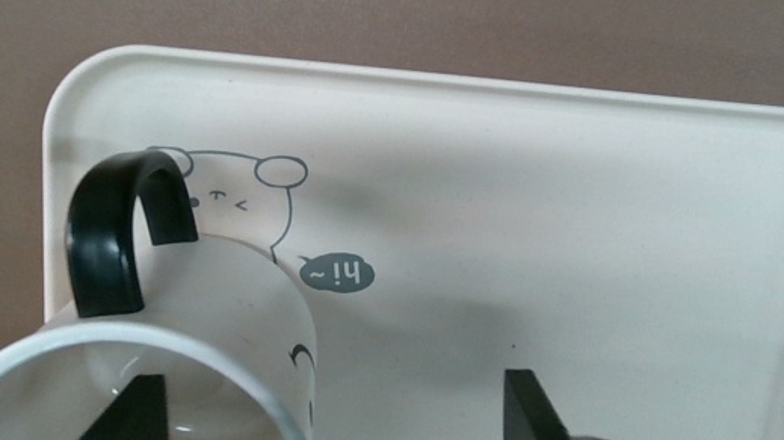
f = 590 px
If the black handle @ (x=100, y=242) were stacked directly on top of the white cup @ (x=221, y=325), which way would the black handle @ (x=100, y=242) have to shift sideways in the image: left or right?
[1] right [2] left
[1]
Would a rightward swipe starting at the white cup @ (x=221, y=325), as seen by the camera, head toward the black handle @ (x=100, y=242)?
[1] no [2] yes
[1]
